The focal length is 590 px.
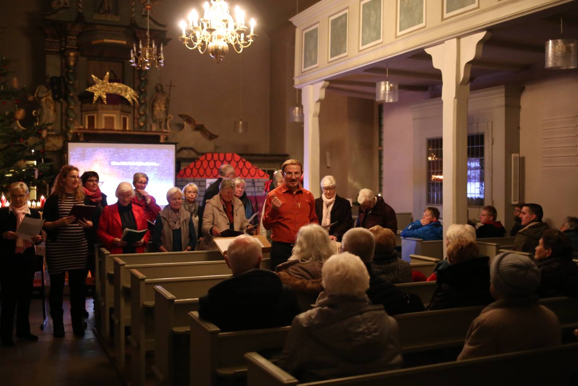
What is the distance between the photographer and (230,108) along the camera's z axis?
1454 centimetres

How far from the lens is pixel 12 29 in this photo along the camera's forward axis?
41.5 feet

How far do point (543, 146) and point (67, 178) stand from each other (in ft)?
21.7

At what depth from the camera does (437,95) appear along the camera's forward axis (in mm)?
10728

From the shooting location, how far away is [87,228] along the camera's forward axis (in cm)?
537

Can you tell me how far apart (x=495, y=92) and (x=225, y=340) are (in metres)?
7.41

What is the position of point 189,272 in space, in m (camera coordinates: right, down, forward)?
(-0.83, 0.66, 4.94)

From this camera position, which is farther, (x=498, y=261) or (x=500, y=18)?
(x=500, y=18)

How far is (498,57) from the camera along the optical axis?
26.5 feet

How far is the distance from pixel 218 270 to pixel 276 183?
8.85 feet

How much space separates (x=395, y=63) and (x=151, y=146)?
602cm

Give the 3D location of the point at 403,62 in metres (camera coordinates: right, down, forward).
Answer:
(1.65, -1.87, 8.38)

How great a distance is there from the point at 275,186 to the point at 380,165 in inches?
241

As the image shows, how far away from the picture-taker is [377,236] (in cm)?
373

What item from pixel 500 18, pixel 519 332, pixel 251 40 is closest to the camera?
pixel 519 332

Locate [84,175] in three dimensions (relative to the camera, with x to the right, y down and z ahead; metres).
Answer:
(-2.07, -0.18, 5.99)

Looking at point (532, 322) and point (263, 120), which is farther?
point (263, 120)

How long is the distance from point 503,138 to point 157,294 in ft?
22.3

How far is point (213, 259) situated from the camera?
5653 millimetres

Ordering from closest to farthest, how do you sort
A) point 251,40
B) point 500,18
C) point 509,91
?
1. point 500,18
2. point 251,40
3. point 509,91

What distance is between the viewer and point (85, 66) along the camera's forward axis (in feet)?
43.0

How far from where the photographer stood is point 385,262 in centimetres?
382

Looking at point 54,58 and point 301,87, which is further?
point 54,58
